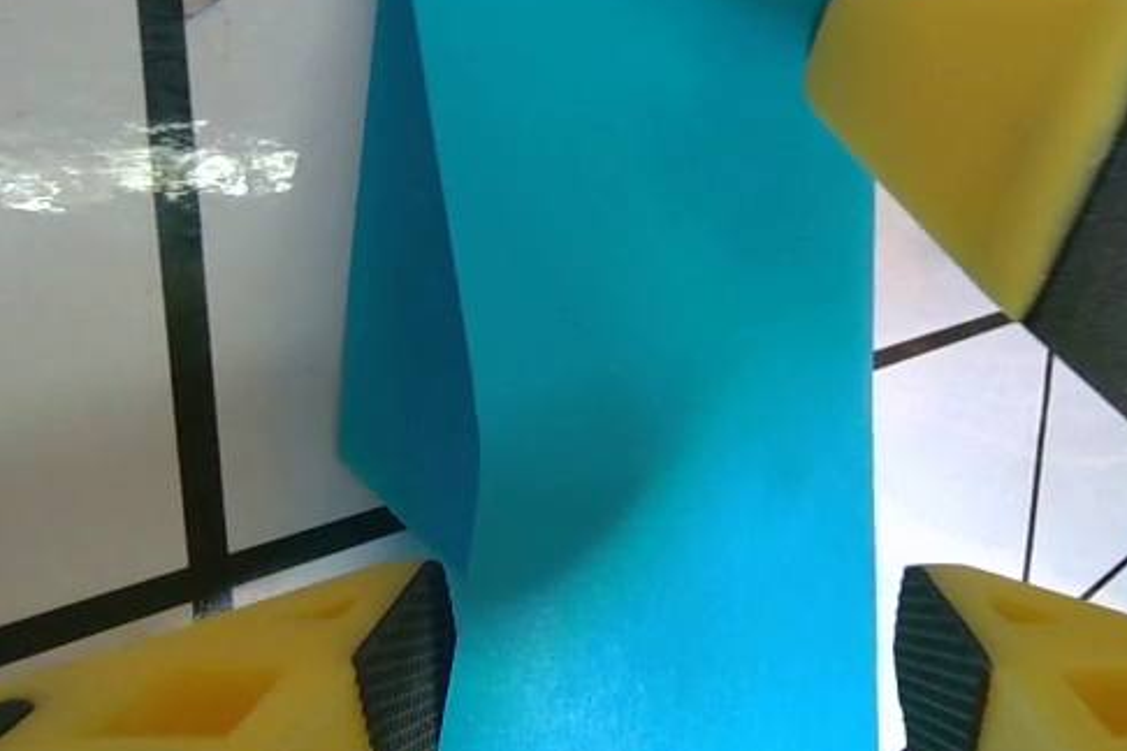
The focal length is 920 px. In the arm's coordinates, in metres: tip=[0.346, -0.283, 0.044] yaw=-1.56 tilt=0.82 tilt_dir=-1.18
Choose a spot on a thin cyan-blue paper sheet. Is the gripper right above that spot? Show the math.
Thin cyan-blue paper sheet: at (611, 314)
Going straight down, the gripper lands at: (510, 516)
Offset right in the image ≈ 0.016 m
Offset up in the image ≈ 0.024 m
Image right, in the arm's axes = (cos(yaw), sin(yaw)) = (cos(-1.56), sin(-1.56)) = (0.011, -1.000)
Image up, in the arm's axes = (-sin(yaw), cos(yaw)) = (1.000, 0.011)
Move = offset right · image right + offset up · image up = 0.016 · (0.011, -1.000) + 0.024 · (1.000, 0.011) = (0.024, -0.016) m
Goal = tip + move = (0.346, -0.283) + (0.024, -0.016) = (0.370, -0.299) m
Length of the move = √(0.024² + (-0.016)²) = 0.029 m
Lined up (within 0.02 m)? 0.029 ≥ 0.02, so no
